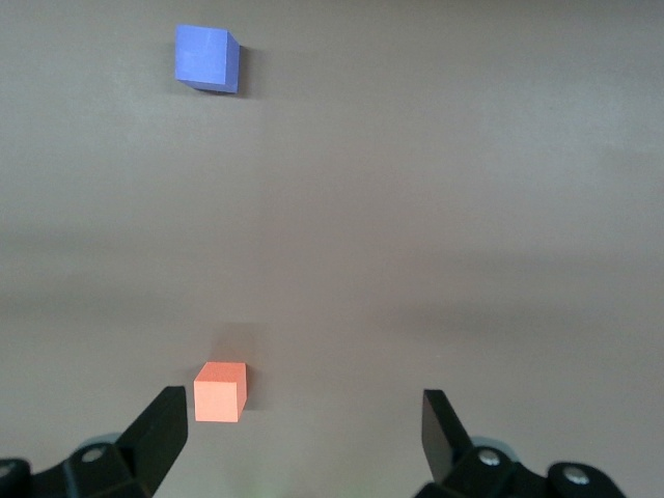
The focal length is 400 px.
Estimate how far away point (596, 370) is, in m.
0.618
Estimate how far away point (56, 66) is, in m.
0.520
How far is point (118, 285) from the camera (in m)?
0.586
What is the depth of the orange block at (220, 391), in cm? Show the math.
Actual size ~ 8.3 cm
Opposite edges: (220, 362), (220, 421)
Apparent size = 421 - 362 = 59 px
Distance = focal length * actual size / apparent size = 400 * 8.3 / 59 = 56.3 cm
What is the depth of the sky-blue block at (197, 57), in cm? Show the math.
Actual size ~ 7.7 cm
Opposite edges: (175, 55), (239, 61)
Apparent size = sqrt((239 - 175)**2 + (61 - 55)**2) = 64 px
Distance = focal length * actual size / apparent size = 400 * 7.7 / 64 = 48.1 cm
